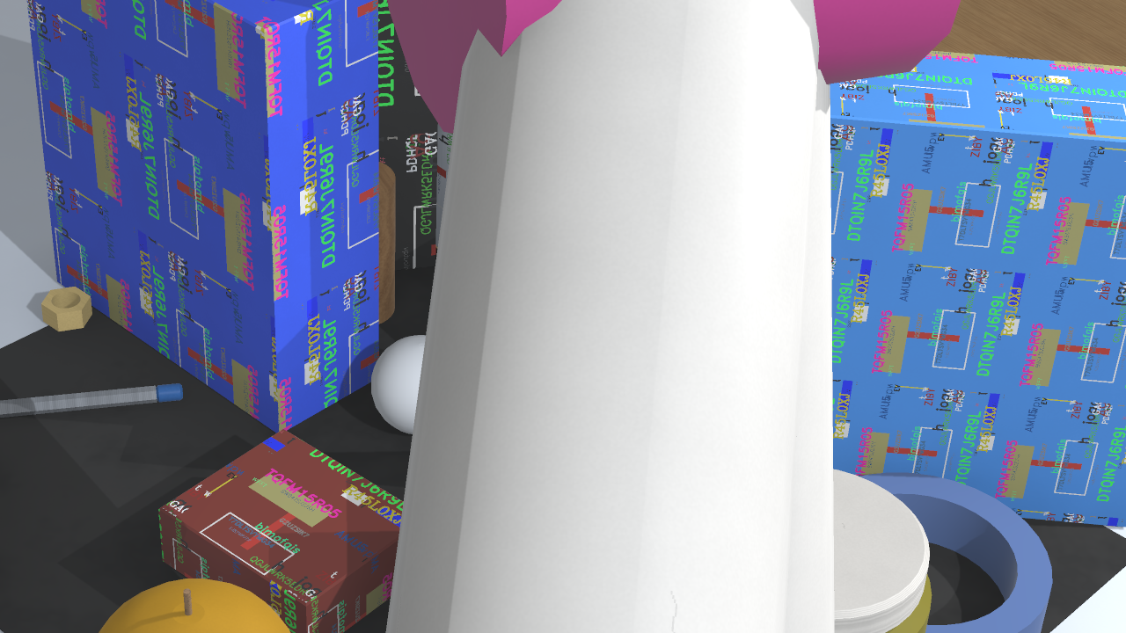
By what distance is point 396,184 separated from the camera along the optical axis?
1005 mm

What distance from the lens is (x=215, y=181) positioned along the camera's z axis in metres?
0.882

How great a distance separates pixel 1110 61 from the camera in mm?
2657

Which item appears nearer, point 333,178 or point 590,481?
point 590,481

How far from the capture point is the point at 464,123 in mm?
429

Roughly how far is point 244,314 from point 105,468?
0.285ft

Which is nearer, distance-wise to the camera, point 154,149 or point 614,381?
point 614,381

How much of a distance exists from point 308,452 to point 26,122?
34.3cm

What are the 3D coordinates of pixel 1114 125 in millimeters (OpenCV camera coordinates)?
(205, -71, 809)

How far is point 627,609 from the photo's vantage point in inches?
14.46

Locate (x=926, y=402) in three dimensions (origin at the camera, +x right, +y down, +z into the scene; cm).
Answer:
(14.7, 3.5, 87.8)

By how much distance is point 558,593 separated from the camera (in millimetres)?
368

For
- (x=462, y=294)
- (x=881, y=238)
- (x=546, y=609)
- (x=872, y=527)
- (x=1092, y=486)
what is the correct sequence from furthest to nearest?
(x=1092, y=486)
(x=881, y=238)
(x=872, y=527)
(x=462, y=294)
(x=546, y=609)

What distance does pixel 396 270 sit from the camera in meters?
1.034

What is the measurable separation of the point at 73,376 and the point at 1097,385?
438 millimetres

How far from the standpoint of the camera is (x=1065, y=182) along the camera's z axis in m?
0.813

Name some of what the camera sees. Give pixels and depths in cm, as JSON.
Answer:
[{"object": "box", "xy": [288, 534], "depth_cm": 83.7}]

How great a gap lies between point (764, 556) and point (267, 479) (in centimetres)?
49.9
